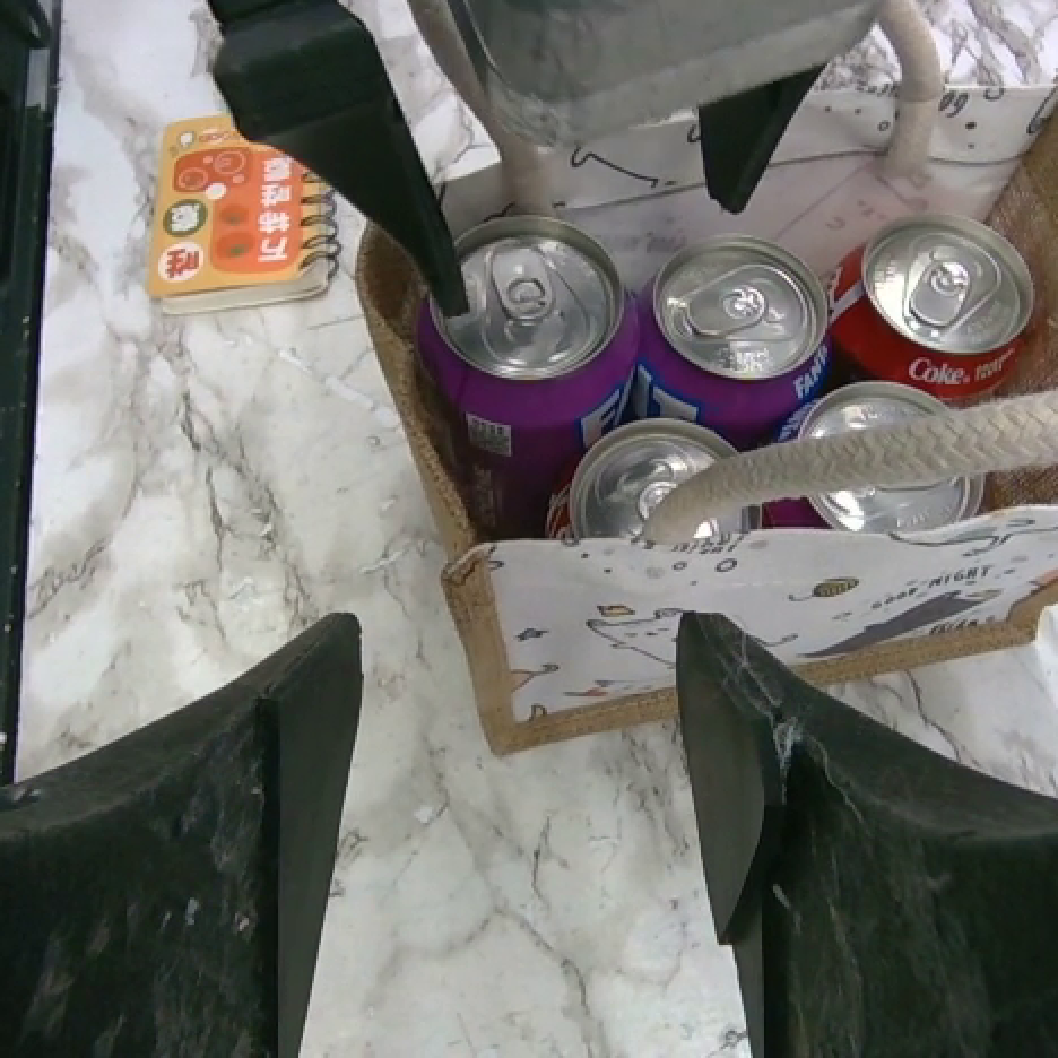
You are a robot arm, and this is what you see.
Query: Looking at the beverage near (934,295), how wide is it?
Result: approximately 59 millimetres
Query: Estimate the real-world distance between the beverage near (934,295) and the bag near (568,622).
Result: approximately 154 millimetres
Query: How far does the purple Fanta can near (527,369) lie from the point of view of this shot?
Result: approximately 242 millimetres
